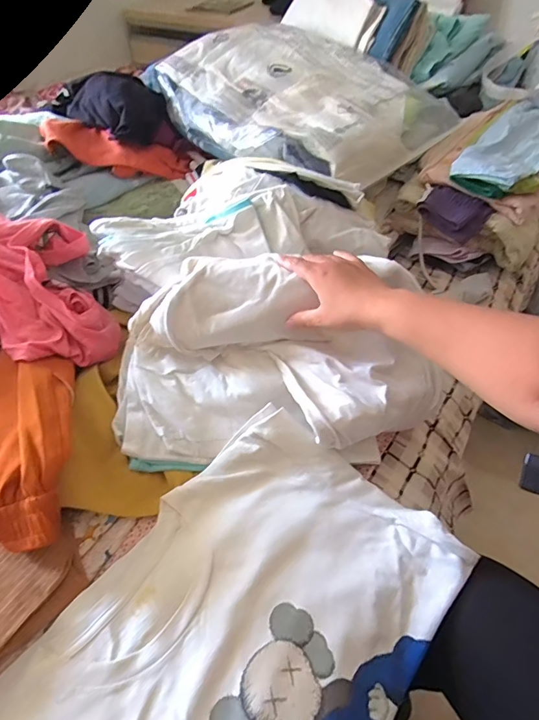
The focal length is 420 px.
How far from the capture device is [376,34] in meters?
0.844

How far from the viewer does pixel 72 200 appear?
71.1 cm

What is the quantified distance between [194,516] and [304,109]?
0.720 meters

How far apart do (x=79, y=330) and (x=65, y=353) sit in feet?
0.107

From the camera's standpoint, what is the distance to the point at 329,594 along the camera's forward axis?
0.430m

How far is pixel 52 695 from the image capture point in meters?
0.356

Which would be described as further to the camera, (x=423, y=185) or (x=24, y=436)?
(x=423, y=185)

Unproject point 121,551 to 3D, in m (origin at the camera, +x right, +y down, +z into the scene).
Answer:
(-0.160, 0.207, 0.456)

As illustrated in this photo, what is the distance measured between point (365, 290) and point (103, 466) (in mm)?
344

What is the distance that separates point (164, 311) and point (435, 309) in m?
0.302

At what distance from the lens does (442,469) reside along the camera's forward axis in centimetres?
54.3

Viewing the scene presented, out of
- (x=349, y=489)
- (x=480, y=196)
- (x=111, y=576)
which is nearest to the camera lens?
(x=111, y=576)

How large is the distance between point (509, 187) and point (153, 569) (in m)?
0.753

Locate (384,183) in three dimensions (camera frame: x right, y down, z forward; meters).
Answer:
(0.234, -0.359, 0.861)

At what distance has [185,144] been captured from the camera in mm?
939

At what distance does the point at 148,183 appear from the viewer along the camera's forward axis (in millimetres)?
880

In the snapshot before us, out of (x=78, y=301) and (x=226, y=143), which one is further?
(x=226, y=143)

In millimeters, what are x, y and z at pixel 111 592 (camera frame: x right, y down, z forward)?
(-155, 227, 413)

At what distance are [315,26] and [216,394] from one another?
92.6 centimetres

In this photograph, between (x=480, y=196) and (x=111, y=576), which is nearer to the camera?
(x=111, y=576)

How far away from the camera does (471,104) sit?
954 mm

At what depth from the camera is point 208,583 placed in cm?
42.5

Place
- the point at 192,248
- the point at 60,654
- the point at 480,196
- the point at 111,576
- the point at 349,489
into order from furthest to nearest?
the point at 480,196
the point at 192,248
the point at 349,489
the point at 111,576
the point at 60,654
